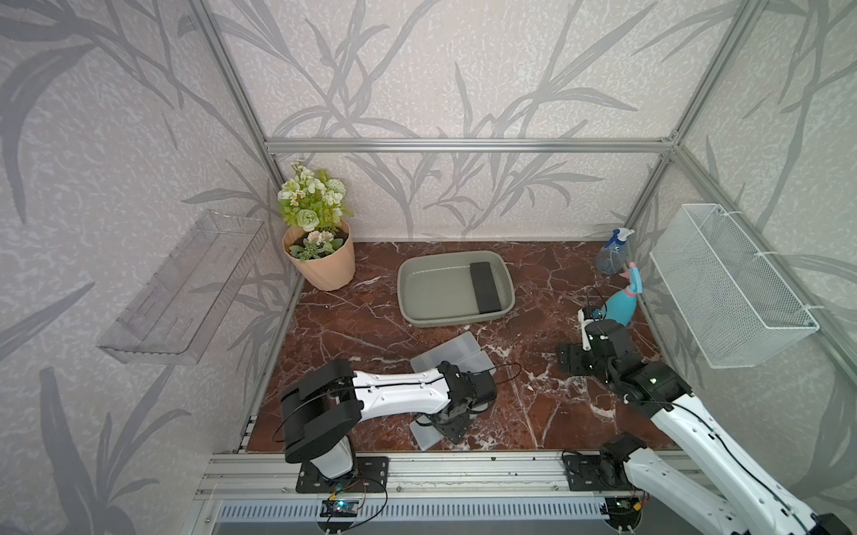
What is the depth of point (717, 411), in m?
0.832
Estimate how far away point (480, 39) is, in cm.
78.0
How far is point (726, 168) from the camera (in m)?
0.810
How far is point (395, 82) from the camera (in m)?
0.852
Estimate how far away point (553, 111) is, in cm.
91.6
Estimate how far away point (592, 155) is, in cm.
102.1
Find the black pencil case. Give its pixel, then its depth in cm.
(484, 285), 109.3 cm
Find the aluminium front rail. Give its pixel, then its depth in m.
(414, 478), 0.757 m
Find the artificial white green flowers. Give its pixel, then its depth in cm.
(311, 204), 92.4 cm
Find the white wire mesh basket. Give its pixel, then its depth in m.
(742, 315), 0.619 m
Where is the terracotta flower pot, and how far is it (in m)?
(329, 272), 0.979 m
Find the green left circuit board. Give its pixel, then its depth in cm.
(330, 508), 72.6 cm
